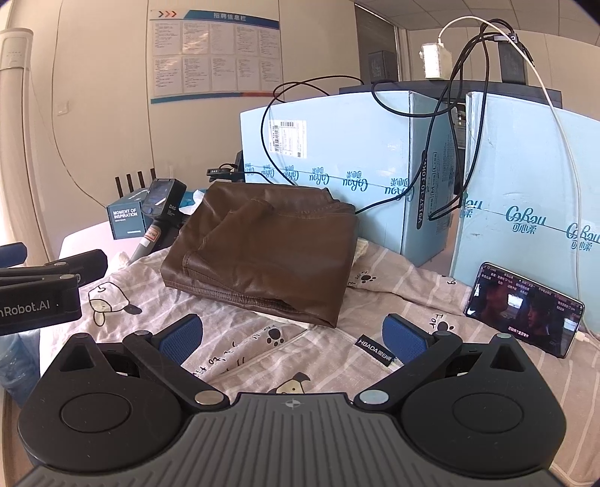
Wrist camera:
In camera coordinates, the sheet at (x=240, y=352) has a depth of 262 mm.
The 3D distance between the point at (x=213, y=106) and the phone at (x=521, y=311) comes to 2093 mm.
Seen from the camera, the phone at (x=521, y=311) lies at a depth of 239 mm.
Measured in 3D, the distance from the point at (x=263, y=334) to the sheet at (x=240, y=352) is 33 mm.
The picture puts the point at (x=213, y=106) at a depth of 1802 mm.
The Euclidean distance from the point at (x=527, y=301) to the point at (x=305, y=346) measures 266 mm.
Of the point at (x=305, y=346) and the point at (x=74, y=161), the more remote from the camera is the point at (x=74, y=161).
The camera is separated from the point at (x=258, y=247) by 344 mm.
